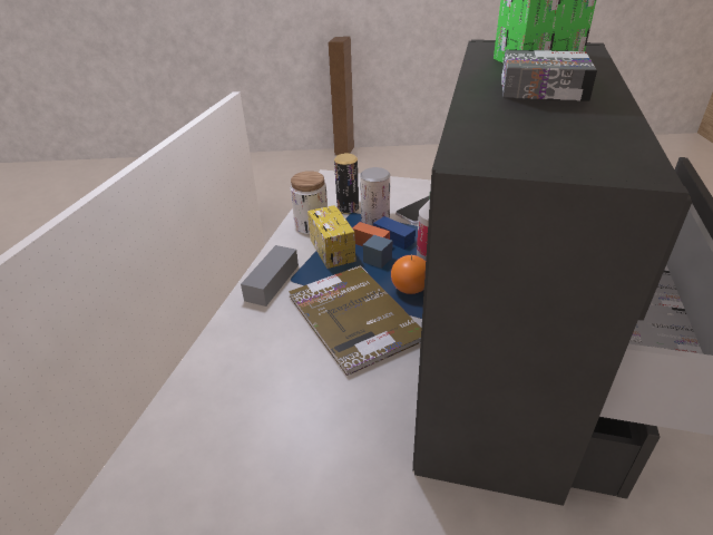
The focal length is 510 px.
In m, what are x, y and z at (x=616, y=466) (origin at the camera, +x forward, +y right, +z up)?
(0.595, 0.303, -0.231)

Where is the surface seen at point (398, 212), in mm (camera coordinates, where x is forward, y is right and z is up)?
(1200, 98, 130)

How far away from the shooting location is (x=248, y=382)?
2.641 feet

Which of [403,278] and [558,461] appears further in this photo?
[403,278]

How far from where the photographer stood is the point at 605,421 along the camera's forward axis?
67.8 centimetres

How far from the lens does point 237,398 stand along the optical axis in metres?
0.781

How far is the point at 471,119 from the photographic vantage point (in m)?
0.505

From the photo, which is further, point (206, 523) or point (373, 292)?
point (373, 292)

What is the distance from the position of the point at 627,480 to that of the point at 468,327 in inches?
11.94

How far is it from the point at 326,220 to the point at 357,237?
84 millimetres

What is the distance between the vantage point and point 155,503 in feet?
2.131

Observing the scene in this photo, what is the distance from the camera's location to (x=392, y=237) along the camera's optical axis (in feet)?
3.594

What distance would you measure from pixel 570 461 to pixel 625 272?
0.877 ft

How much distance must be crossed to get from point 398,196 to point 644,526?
0.860 metres

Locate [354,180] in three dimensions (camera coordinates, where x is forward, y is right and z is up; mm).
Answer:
(1166, -4, 200)

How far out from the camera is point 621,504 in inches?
24.85

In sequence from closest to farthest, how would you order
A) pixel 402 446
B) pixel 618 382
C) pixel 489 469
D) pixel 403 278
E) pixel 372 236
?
pixel 618 382 < pixel 489 469 < pixel 402 446 < pixel 403 278 < pixel 372 236

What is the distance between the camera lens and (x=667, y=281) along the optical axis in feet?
2.342

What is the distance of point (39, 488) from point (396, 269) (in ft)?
2.360

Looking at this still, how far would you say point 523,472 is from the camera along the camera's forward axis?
2.004ft

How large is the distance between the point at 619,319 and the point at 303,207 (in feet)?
2.485

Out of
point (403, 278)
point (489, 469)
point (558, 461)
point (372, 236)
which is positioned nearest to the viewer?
point (558, 461)
